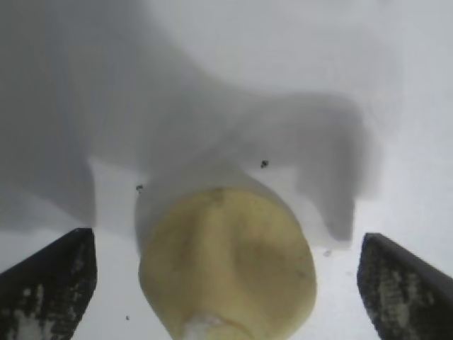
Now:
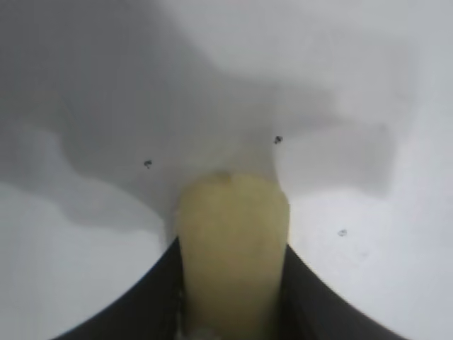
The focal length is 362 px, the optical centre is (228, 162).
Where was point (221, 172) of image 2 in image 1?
[208, 197]
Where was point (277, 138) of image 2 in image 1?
[264, 162]
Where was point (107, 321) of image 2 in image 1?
on the gripper
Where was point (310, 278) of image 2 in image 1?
on the gripper
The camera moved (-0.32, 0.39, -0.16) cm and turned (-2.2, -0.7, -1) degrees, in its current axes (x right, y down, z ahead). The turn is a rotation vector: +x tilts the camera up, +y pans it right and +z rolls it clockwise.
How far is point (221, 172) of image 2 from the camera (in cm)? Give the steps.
Match in image 1: (208, 197)
Lens distortion: small
Without the rotation = (208, 197) rotated by (2.2, 0.7, 1) degrees = (212, 183)
Parallax in y = 183 − 172 = 11 px
Pixels from centre = 183 − 162 = 21 px
Depth = (focal length × move down − pixels from centre × move ahead) ÷ parallax = (362 × 0.39 − 21 × (-0.16)) ÷ 11 = (141.18 − (-3.36)) ÷ 11 = 144.54 ÷ 11 = 13.1 cm
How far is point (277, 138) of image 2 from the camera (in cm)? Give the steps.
Match in image 1: (264, 162)
Lens distortion: small
Without the rotation = (264, 162) rotated by (2.2, 0.7, 1) degrees = (269, 149)
Parallax in y = 149 − 138 = 11 px
Pixels from centre = 149 − 162 = -13 px
Depth = (focal length × move down − pixels from centre × move ahead) ÷ parallax = (362 × 0.39 − (-13) × (-0.16)) ÷ 11 = (141.18 − 2.08) ÷ 11 = 139.1 ÷ 11 = 12.6 cm
